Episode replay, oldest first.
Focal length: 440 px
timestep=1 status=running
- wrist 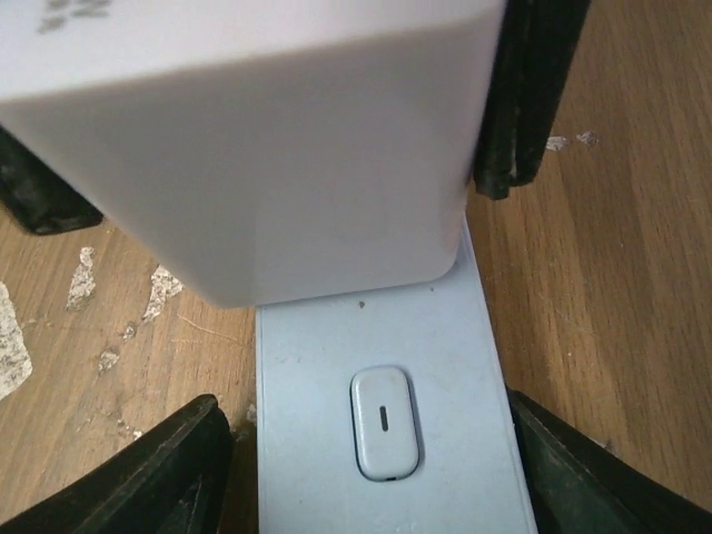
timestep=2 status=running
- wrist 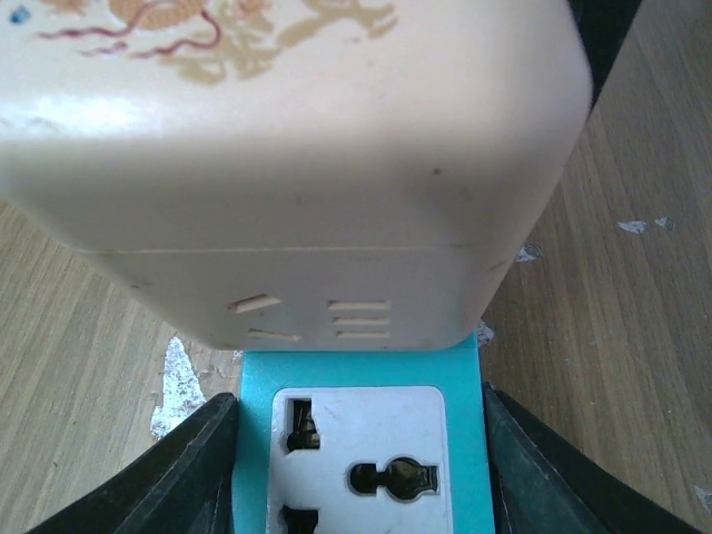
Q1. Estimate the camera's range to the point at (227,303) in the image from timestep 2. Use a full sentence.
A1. Along the camera's viewing axis, the point at (227,303) in the image from timestep 2 is 6 cm out.

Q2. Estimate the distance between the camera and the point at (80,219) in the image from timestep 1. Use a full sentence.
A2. The point at (80,219) in the image from timestep 1 lies at roughly 6 cm from the camera.

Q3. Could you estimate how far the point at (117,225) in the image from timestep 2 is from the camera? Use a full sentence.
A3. The camera is separated from the point at (117,225) in the image from timestep 2 by 4 cm.

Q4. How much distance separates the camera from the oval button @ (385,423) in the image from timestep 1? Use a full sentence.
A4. Relative to the camera, the oval button @ (385,423) in the image from timestep 1 sits at a depth of 7 cm.

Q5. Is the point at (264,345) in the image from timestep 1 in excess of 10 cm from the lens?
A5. no

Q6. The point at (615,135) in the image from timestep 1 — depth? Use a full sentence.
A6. Looking through the camera, the point at (615,135) in the image from timestep 1 is about 13 cm away.

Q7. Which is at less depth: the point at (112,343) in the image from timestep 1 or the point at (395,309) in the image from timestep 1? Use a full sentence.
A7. From the camera's viewpoint, the closer of the point at (112,343) in the image from timestep 1 and the point at (395,309) in the image from timestep 1 is the point at (395,309) in the image from timestep 1.

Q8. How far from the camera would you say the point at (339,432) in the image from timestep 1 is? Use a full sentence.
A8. From where the picture was taken, the point at (339,432) in the image from timestep 1 is about 7 cm away.

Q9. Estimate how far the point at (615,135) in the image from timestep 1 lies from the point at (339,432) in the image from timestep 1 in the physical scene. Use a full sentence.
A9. As the crow flies, the point at (339,432) in the image from timestep 1 to the point at (615,135) in the image from timestep 1 is 12 cm.

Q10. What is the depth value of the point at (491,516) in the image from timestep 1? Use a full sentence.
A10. From where the picture was taken, the point at (491,516) in the image from timestep 1 is about 7 cm away.

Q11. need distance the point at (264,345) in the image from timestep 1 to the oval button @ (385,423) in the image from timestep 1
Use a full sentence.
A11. Measured in 3D, the distance from the point at (264,345) in the image from timestep 1 to the oval button @ (385,423) in the image from timestep 1 is 3 cm.

